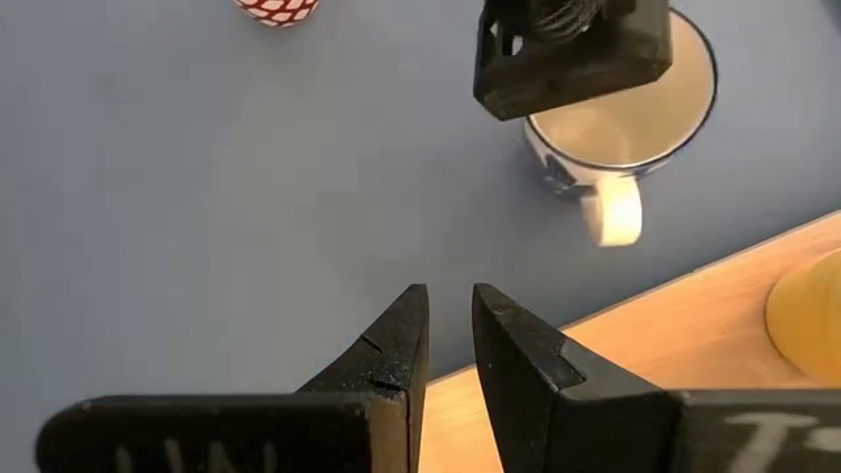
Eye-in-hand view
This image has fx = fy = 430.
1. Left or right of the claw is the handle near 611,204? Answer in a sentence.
Compared with the jaws, the handle near 611,204 is off to the right.
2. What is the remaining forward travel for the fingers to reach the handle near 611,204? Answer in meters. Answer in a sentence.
Projected onto the approach axis, the distance from the fingertips to the handle near 611,204 comes to 0.102 meters.
